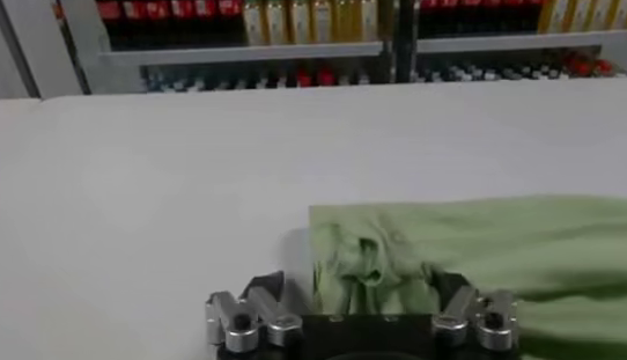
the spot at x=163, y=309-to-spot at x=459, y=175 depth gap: 120 millimeters
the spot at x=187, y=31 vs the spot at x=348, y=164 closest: The spot at x=348, y=164
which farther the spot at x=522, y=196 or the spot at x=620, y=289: The spot at x=522, y=196
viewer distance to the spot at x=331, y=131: 446 millimeters
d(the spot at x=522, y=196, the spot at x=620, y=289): 101 millimeters
